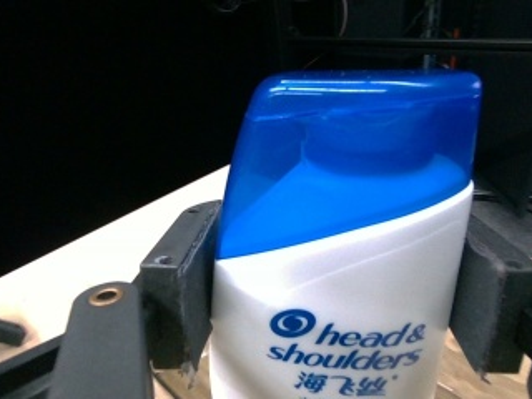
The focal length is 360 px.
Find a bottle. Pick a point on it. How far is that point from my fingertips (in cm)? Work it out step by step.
Where the fingertips would meet: pixel (315, 220), depth ≈ 11.2 cm
Bottle: pixel (343, 250), depth ≈ 7.2 cm
Forward = object depth − fingertip depth = 7.2 − 11.2 = -4.0 cm
Right of the fingertips ≈ 0.2 cm
Down from the fingertips ≈ 0.4 cm
Straight-line distance = √(forward² + right² + down²) = √((-4.0)² + 0.2² + 0.4²) = 4.0 cm
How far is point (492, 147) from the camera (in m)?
1.404
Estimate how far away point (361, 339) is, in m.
0.077
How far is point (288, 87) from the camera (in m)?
0.071
